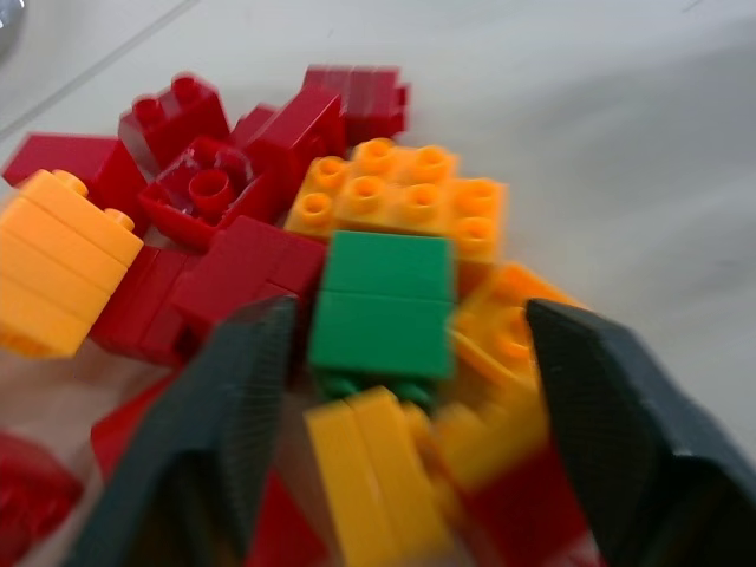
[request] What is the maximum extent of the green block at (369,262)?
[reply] 3.3 centimetres
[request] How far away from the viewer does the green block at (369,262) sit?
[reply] 12.3 centimetres
